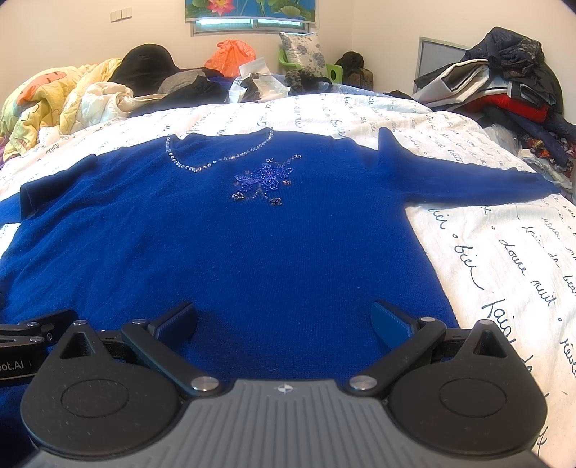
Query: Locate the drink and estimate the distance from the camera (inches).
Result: not visible
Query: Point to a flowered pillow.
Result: x=302, y=46
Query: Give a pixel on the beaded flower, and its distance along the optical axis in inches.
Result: x=266, y=179, 10.4 inches
